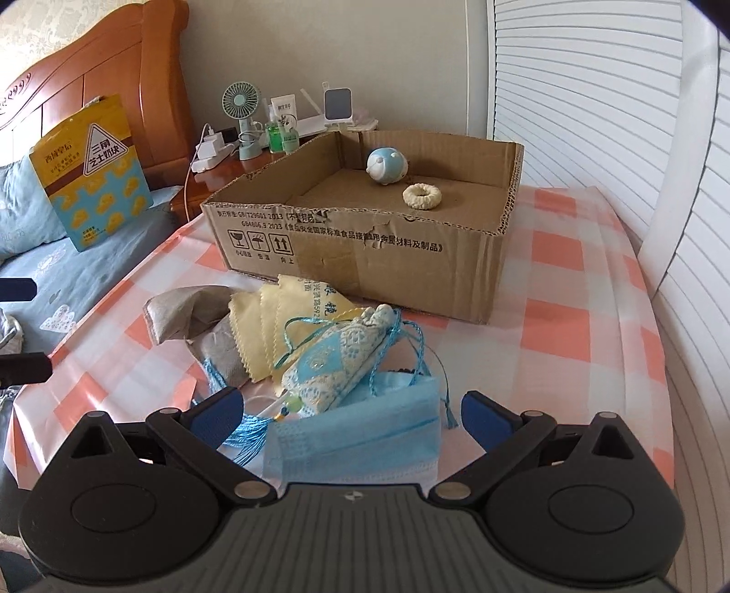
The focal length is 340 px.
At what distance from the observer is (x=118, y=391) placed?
0.224 meters

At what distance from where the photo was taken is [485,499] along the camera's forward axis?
0.199ft

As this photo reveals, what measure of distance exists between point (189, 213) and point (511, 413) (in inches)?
28.87

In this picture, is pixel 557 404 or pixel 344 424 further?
pixel 557 404

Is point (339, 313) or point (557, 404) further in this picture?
point (339, 313)

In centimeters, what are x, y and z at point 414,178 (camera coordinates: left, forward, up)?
(-7.4, 40.6, 17.1)

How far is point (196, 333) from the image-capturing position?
246 mm

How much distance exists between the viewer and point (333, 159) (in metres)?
0.432

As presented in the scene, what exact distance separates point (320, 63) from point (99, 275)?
782 mm

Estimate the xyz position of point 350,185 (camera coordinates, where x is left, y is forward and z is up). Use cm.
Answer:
(0.7, 40.3, 15.7)

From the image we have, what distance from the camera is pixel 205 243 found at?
0.364m

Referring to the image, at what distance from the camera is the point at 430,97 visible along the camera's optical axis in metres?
0.827

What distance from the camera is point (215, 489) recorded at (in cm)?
6.0

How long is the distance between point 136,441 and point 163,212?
29.80 inches

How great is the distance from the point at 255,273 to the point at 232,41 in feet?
2.884

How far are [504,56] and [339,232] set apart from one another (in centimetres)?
79.7

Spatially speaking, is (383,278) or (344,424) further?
(383,278)

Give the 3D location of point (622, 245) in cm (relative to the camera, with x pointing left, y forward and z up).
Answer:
(-29.5, 28.7, 7.5)

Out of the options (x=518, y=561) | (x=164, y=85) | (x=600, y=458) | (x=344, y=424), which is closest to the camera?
(x=518, y=561)

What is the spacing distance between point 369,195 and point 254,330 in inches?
8.85

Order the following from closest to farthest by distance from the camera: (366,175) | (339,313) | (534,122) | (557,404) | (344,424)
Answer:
1. (344,424)
2. (557,404)
3. (339,313)
4. (366,175)
5. (534,122)

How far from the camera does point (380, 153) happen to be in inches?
14.37

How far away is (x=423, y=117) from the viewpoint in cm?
87.4
